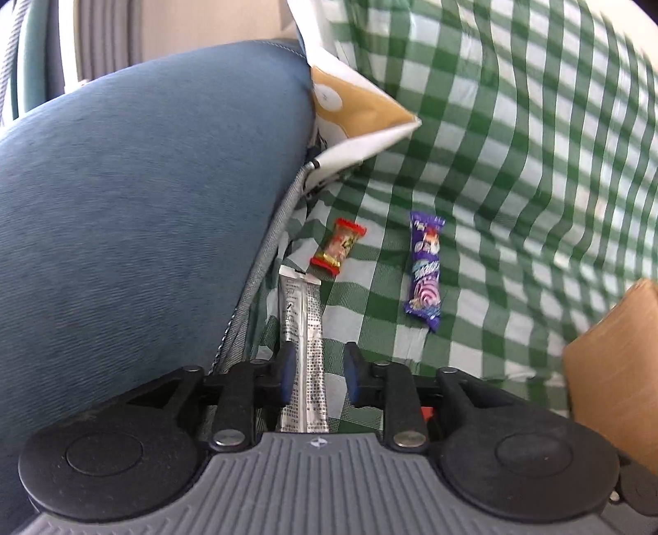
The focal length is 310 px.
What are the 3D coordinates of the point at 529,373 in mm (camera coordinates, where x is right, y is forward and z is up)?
(198, 230, -93)

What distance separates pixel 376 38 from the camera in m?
0.26

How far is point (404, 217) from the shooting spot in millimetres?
344

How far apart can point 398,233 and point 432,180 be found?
0.359 feet

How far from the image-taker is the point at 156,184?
0.337 feet

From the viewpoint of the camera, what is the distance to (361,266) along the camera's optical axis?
279mm

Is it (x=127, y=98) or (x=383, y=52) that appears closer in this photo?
(x=127, y=98)

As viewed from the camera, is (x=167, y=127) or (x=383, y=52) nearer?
(x=167, y=127)

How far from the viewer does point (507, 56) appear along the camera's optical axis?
0.26 m

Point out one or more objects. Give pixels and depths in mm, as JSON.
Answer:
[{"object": "blue cushion", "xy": [144, 205], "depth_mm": 96}, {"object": "purple wrapped bar", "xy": [425, 268], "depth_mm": 260}, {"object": "silver stick packet", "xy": [300, 312], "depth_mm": 230}, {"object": "small red-and-gold candy", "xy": [337, 245], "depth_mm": 285}, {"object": "green checked cloth", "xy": [494, 165], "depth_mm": 314}]

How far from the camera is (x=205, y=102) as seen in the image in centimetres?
14.4

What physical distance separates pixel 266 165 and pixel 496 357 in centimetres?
24.7

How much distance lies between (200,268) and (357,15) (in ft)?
1.06

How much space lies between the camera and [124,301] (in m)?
0.08

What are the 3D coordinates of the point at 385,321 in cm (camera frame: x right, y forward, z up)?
(5.3, 24.5, -3.8)

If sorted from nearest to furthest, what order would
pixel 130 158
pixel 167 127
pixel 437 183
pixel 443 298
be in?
pixel 130 158, pixel 167 127, pixel 443 298, pixel 437 183

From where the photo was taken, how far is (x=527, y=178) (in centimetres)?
31.0

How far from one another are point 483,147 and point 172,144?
0.33 m
